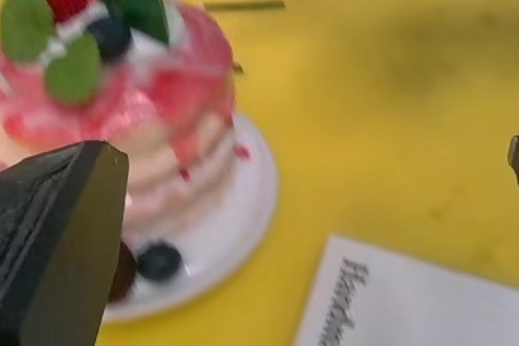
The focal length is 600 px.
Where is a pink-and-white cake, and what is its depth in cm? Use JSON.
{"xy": [155, 98], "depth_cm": 17.4}
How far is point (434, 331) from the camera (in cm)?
18.8
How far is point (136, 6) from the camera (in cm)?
17.8
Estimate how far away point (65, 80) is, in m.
0.17
